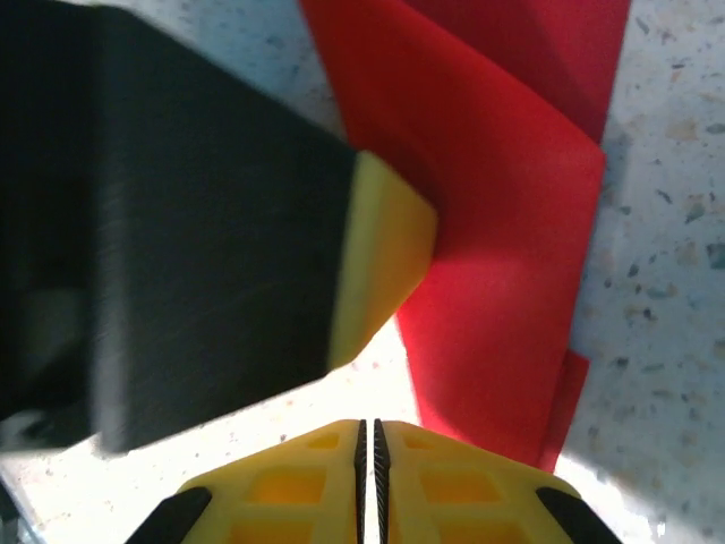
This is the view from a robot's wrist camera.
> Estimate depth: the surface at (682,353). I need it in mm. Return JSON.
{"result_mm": 80}
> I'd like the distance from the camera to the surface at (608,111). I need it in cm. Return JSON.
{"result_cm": 7.9}
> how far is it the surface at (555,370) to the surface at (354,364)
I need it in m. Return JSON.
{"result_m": 0.053}
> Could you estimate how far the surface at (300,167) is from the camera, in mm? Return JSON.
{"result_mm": 58}
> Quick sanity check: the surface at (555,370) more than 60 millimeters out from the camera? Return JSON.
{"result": true}
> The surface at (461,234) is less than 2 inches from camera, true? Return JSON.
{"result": false}
